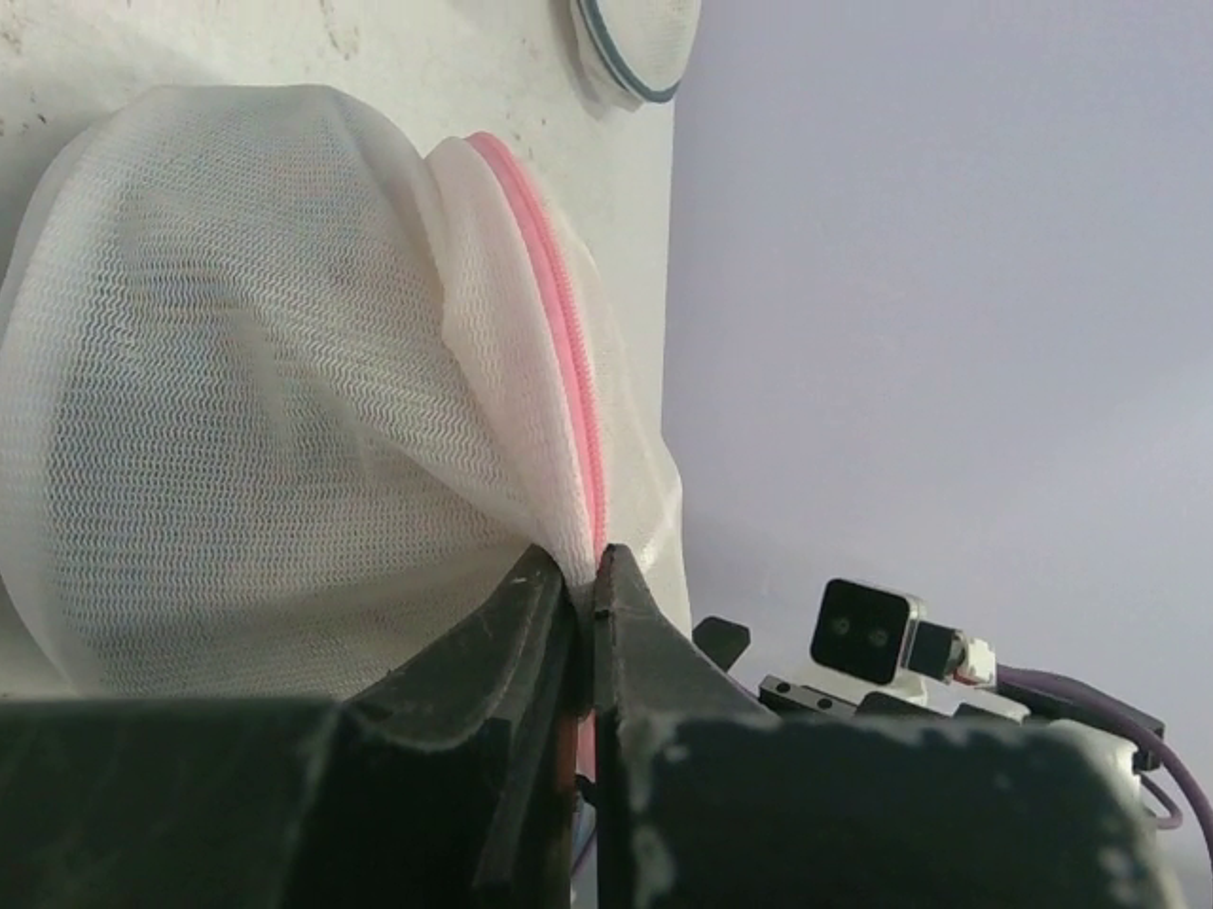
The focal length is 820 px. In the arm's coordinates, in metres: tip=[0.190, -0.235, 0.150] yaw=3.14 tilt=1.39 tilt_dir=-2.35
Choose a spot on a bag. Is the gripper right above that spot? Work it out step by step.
Bag: at (302, 406)
Going straight down, the gripper lands at: (496, 551)
Offset right in the picture ≈ -0.012 m
Offset up in the picture ≈ 0.027 m
Picture right, in the arm's axes = (cos(yaw), sin(yaw)) = (cos(3.14), sin(3.14)) = (-1.000, 0.002)
Picture up, in the arm's axes = (-sin(yaw), cos(yaw)) = (-0.002, -1.000)
Move = offset right × picture right + offset up × picture up = -0.012 × (-1.000, 0.002) + 0.027 × (-0.002, -1.000) = (0.012, -0.027) m
Target = tip + move = (0.190, -0.235) + (0.012, -0.027) = (0.202, -0.262) m
Length of the move = √(0.012² + (-0.027)²) = 0.030 m
Lined up (within 0.02 m)? 0.030 ≥ 0.02, so no
